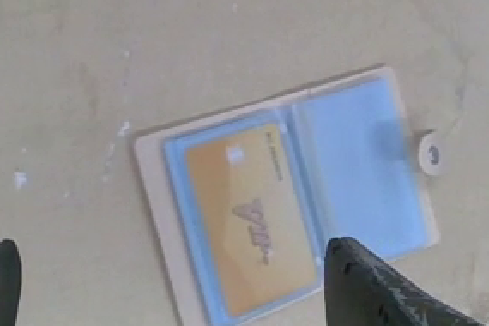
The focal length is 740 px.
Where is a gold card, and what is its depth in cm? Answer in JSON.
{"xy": [244, 193], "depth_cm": 37.2}
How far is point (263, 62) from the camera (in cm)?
38.5
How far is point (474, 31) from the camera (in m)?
0.442
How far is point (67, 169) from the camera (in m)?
0.342
